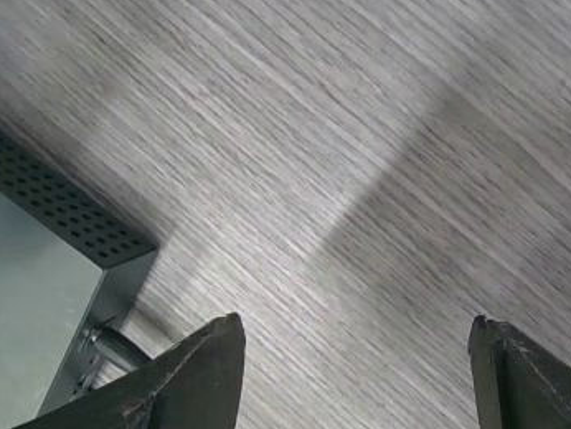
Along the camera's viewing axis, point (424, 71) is 16 cm out.
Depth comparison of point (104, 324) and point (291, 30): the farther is point (104, 324).
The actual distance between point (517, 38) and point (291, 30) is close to 6 cm.
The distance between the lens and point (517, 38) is 15 cm.
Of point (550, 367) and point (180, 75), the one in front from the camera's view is point (550, 367).
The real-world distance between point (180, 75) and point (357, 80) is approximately 5 cm.
